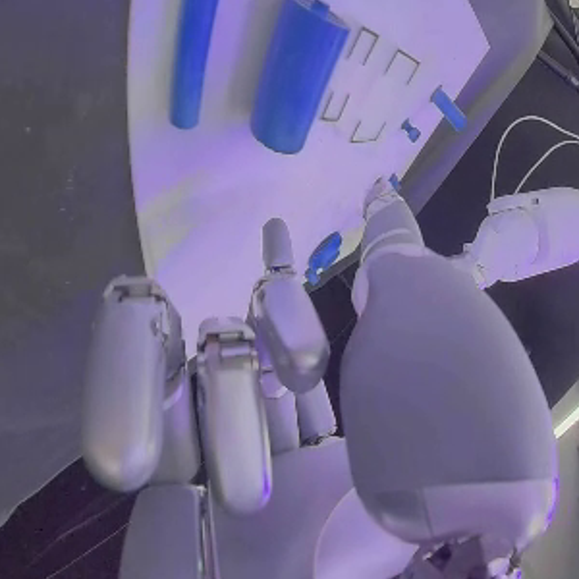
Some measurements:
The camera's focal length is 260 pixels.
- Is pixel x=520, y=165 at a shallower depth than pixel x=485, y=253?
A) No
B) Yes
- A
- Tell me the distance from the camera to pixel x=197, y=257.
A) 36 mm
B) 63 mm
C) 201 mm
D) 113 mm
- C
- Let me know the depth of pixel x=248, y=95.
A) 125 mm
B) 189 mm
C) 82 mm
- A
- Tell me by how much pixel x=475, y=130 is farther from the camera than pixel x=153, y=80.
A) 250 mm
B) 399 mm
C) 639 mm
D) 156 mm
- B
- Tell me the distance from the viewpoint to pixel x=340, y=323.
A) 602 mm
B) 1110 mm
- B
